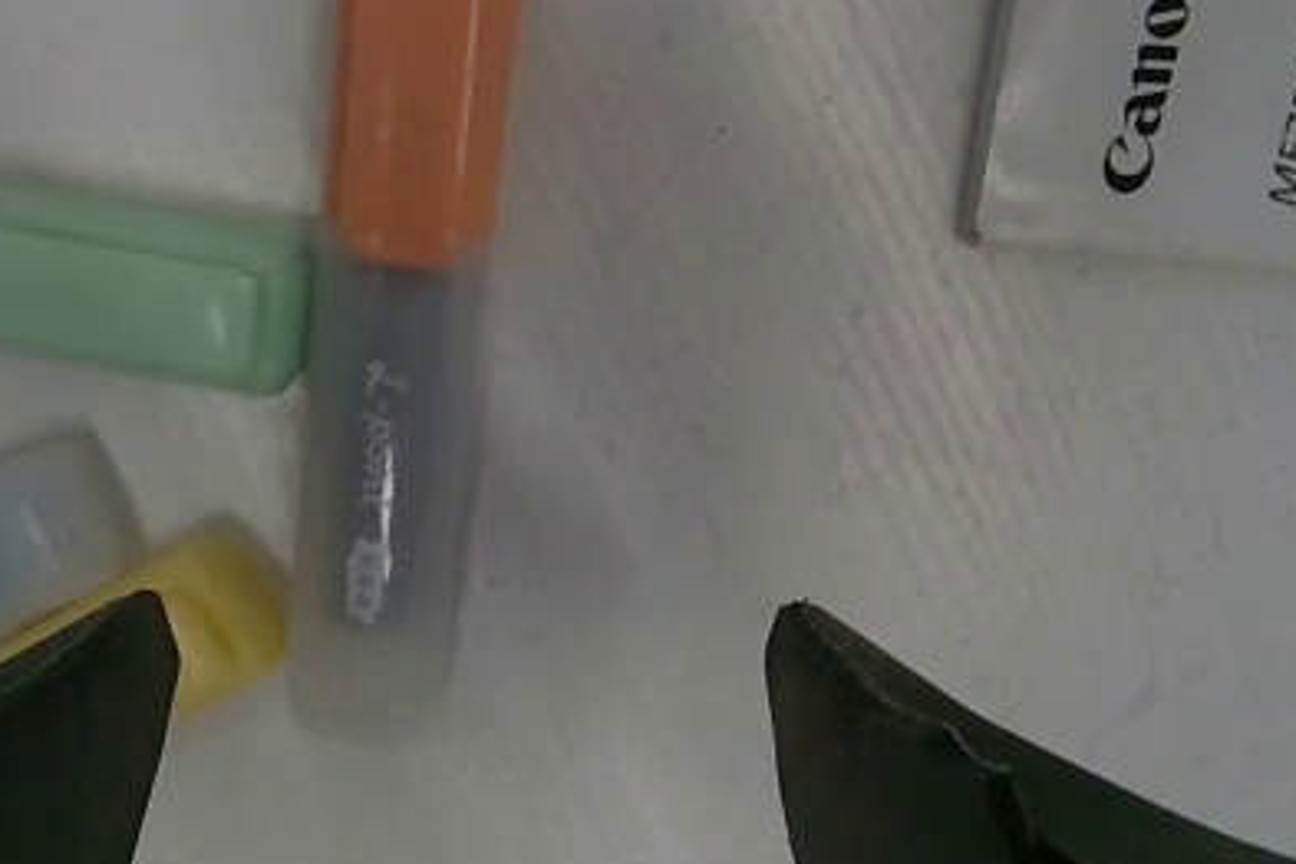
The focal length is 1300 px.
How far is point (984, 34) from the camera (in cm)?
16.8
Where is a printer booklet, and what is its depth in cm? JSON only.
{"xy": [1281, 4], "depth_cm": 15.7}
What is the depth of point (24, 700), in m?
0.11
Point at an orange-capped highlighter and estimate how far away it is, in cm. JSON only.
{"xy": [397, 318], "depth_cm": 17.2}
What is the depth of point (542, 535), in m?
0.20
